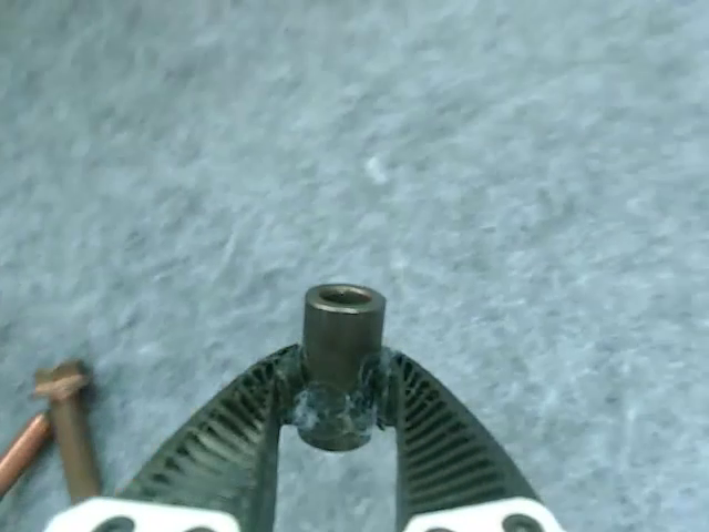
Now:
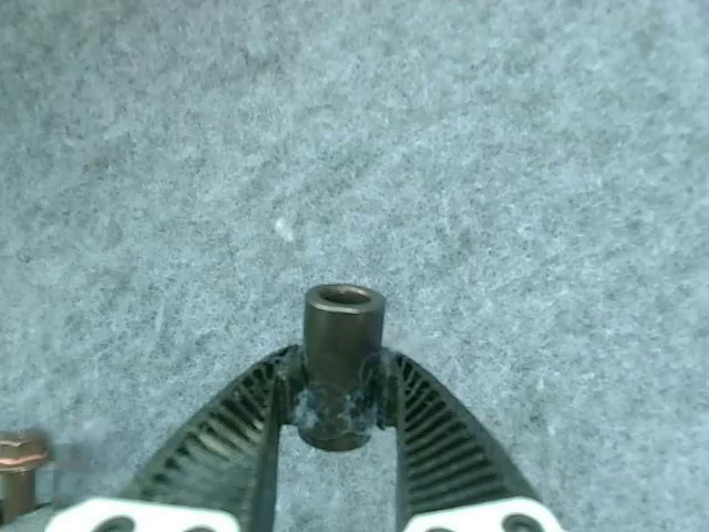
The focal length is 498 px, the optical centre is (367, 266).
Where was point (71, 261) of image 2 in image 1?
[140, 174]
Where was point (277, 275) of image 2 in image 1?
[360, 218]
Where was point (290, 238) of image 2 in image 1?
[380, 180]
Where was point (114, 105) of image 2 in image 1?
[204, 13]
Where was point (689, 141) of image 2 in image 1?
out of view
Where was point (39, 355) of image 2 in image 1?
[97, 267]
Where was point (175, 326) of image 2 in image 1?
[243, 257]
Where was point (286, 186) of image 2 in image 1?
[382, 123]
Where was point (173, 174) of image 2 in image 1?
[260, 95]
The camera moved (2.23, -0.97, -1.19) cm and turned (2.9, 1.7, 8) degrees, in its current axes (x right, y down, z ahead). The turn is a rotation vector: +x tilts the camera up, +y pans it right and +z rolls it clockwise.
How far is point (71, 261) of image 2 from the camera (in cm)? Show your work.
In image 1: (140, 174)
Lens distortion: small
Corrected for the turn = (140, 174) rotated by (-2.9, -1.7, -8) degrees = (114, 232)
Shift in x = 114 - 71 = 43 px
Pixels from centre = 114 - 367 = -253 px
Depth = (focal length · move right - pixels from centre · move ahead) / shift = (498 · 2.23 - (-253) · (-1.19)) / 43 = (1110.54 - 301.07) / 43 = 809.47 / 43 = 18.8 cm
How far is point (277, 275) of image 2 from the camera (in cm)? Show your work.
In image 1: (360, 218)
Lens distortion: small
Corrected for the turn = (360, 218) rotated by (-2.9, -1.7, -8) degrees = (340, 246)
Shift in x = 340 - 277 = 63 px
Pixels from centre = 340 - 367 = -27 px
Depth = (focal length · move right - pixels from centre · move ahead) / shift = (498 · 2.23 - (-27) · (-1.19)) / 63 = (1110.54 - 32.13) / 63 = 1078.41 / 63 = 17.1 cm
